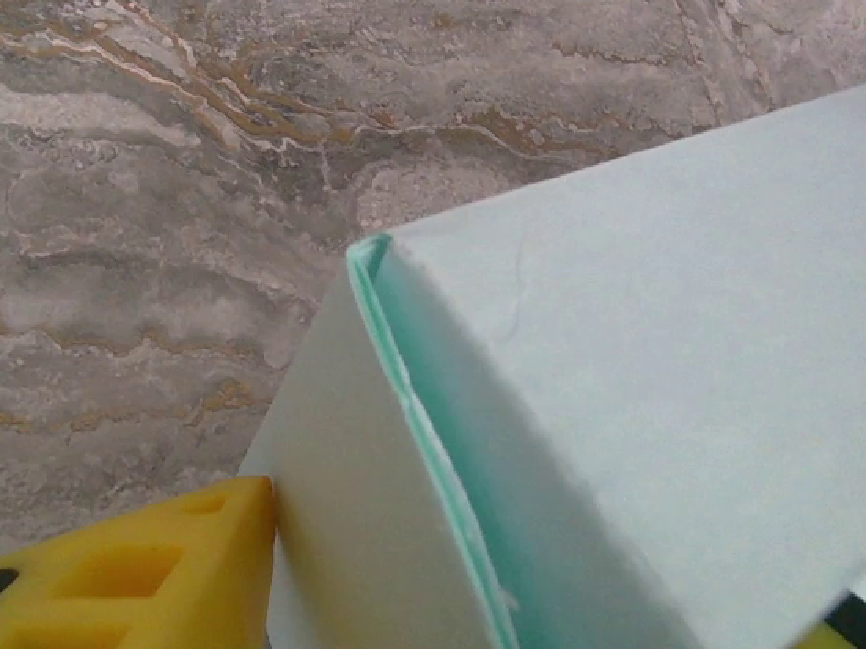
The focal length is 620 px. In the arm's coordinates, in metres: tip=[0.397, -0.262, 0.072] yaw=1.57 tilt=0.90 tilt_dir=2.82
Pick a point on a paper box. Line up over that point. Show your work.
Paper box: at (624, 374)
Going straight down, the gripper lands at: (388, 511)
Offset right in the image ≈ 0.010 m
Offset up in the image ≈ 0.012 m
Image right, in the arm's axes = (cos(yaw), sin(yaw)) = (cos(1.57), sin(1.57)) = (0.001, 1.000)
Image up, in the arm's axes = (-sin(yaw), cos(yaw)) = (-1.000, 0.001)
Move = offset right × image right + offset up × image up = 0.010 × (0.001, 1.000) + 0.012 × (-1.000, 0.001) = (-0.012, 0.010) m
New position = tip + move = (0.397, -0.262) + (-0.012, 0.010) = (0.385, -0.252) m
Length of the move = √((-0.012)² + 0.010²) = 0.016 m
Lined up already (within 0.02 m)? 0.016 < 0.02, so yes
